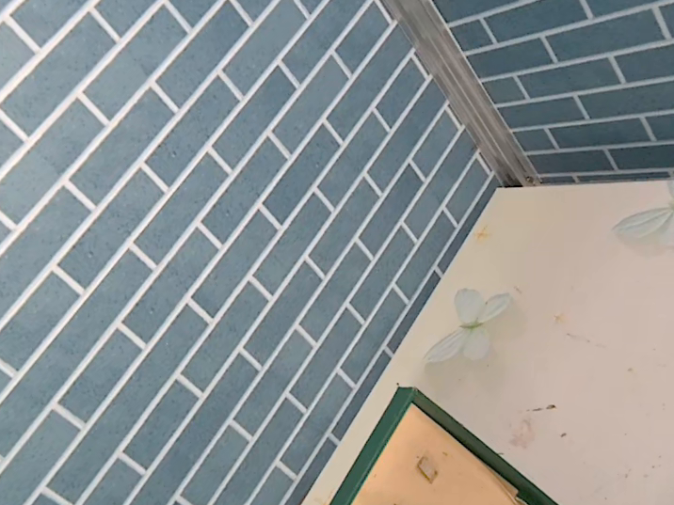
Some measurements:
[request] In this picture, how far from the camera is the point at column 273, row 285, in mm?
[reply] 694 mm.
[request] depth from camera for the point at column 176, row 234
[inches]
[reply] 24.6 in.
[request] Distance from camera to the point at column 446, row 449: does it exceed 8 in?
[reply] Yes.
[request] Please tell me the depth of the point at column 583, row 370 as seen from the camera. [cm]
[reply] 60.0 cm.
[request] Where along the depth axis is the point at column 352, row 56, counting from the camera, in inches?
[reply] 29.0 in.
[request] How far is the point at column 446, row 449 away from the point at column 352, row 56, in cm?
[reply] 46.1 cm.
